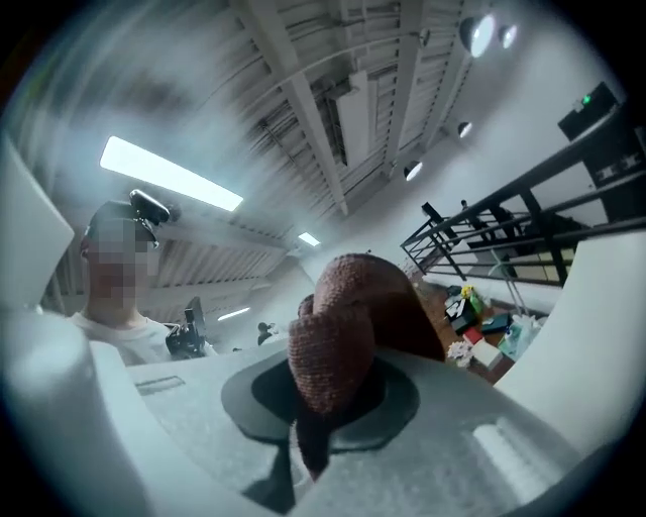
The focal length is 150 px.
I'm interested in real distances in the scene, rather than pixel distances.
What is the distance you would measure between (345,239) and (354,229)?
1.376 ft

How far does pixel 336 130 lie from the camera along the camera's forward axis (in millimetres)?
1780

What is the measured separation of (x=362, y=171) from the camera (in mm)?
3564

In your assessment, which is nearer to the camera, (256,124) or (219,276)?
(256,124)

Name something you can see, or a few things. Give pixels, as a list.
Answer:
- brown cloth [339, 323]

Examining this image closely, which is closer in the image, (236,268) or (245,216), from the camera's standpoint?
(245,216)

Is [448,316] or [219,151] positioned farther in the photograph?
[448,316]

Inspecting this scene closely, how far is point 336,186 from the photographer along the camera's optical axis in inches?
113.89

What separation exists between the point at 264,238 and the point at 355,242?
8.878ft

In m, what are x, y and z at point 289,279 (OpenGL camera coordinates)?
(-1.182, -0.642, -5.010)

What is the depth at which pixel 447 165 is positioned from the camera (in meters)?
3.693

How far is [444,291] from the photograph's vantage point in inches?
83.12

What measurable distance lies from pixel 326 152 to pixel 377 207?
297.1cm

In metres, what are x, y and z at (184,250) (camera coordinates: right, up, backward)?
(-2.165, 0.141, -1.869)

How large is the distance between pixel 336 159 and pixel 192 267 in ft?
10.796

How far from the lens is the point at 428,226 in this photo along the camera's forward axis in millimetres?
3311

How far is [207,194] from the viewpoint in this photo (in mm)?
1003

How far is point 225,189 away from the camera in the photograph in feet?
3.598
